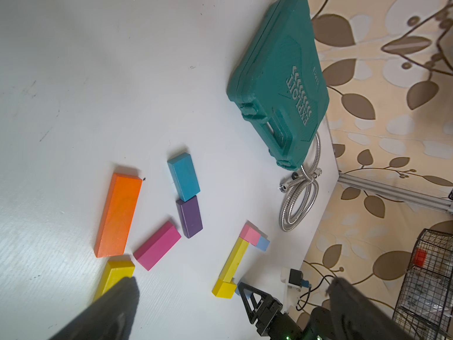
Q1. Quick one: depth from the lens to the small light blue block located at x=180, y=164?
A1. around 266 mm

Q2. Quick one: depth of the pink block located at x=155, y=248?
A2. around 269 mm

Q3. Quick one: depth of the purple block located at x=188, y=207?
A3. around 295 mm

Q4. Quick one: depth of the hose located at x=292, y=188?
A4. around 532 mm

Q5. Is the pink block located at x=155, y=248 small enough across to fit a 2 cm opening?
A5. nope

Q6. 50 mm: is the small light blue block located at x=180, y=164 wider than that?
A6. nope

